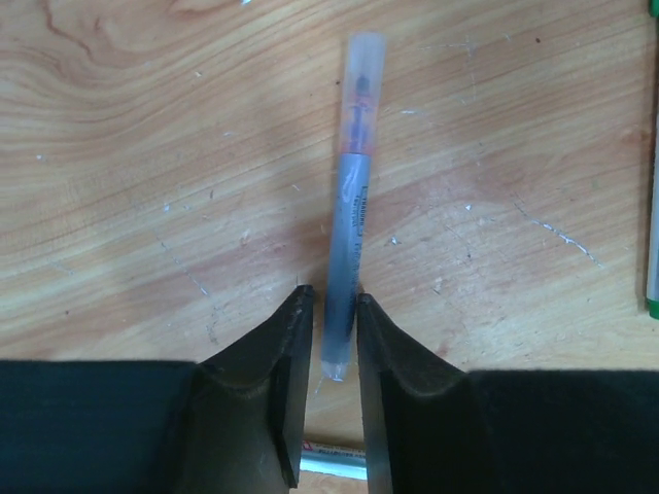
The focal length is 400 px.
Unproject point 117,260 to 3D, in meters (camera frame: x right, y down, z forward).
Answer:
(-0.082, 0.004, 0.151)

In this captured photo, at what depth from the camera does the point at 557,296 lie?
152 mm

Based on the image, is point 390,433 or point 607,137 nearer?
point 390,433

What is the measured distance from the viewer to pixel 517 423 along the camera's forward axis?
0.105ft

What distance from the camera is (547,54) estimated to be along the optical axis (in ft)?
0.454

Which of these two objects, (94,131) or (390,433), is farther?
(94,131)

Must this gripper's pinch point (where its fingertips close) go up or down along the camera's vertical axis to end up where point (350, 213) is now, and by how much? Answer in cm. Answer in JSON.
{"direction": "up", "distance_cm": 3.2}

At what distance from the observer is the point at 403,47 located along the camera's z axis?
13.8 cm

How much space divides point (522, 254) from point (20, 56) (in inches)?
7.63

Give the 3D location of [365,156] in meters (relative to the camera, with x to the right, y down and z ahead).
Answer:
(0.010, -0.033, 0.141)

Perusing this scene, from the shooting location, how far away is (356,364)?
0.514 ft

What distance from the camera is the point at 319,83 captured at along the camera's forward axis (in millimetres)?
141

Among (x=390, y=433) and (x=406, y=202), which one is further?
(x=406, y=202)

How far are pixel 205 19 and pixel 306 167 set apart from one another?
0.061 m

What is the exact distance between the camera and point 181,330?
0.509ft

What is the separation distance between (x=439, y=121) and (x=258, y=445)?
0.397ft

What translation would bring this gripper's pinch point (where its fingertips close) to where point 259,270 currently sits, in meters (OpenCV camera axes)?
(-0.028, -0.011, 0.002)

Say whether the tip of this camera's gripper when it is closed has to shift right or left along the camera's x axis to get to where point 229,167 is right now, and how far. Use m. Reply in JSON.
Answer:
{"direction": "left", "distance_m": 0.038}

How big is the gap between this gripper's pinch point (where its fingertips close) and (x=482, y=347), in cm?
6.1

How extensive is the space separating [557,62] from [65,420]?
166 mm

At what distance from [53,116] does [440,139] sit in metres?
0.139

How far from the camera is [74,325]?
0.155 metres

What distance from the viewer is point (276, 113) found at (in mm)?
142

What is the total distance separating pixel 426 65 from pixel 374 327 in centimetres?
9.4

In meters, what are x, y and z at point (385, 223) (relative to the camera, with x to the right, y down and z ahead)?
(0.018, -0.010, 0.148)
